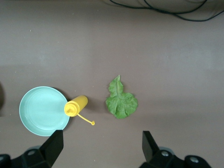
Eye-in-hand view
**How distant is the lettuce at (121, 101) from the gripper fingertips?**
37 centimeters

